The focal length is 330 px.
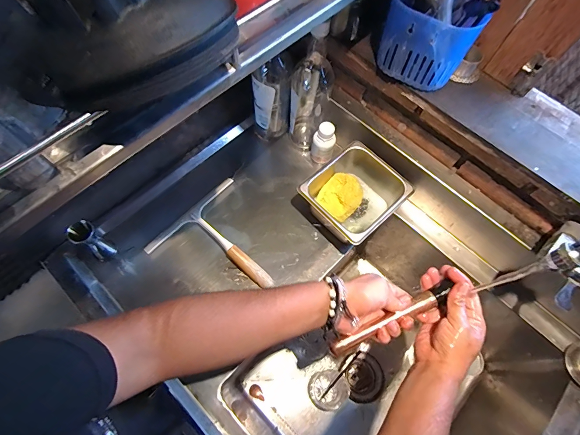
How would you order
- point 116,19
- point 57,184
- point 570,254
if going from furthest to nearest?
point 570,254 → point 57,184 → point 116,19

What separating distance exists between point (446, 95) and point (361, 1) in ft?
0.70

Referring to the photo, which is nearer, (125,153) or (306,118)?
(125,153)

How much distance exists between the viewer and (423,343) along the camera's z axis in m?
0.47

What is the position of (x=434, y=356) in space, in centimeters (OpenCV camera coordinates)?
(19.2, 18.5, 44.2)

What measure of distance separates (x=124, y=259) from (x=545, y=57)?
800 millimetres

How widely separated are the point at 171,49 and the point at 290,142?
57.9 centimetres

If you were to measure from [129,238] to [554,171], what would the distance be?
0.75m

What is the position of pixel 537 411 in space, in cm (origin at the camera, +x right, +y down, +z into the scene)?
(46.2, 36.2, 62.0)

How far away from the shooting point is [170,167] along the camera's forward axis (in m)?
0.72

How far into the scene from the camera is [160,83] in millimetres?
237

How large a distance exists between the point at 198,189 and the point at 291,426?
0.60m

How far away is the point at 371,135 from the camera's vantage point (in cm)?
74.7

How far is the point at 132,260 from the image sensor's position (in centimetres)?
66.7

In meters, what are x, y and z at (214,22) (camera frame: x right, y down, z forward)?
(-0.053, -0.137, 0.234)

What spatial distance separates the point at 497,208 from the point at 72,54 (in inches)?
25.69

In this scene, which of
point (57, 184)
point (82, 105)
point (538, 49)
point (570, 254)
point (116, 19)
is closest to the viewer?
point (116, 19)

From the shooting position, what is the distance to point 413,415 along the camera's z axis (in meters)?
0.39

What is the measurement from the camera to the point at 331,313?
1.416 feet

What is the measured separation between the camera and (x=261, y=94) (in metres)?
0.67

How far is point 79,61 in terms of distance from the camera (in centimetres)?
21.8
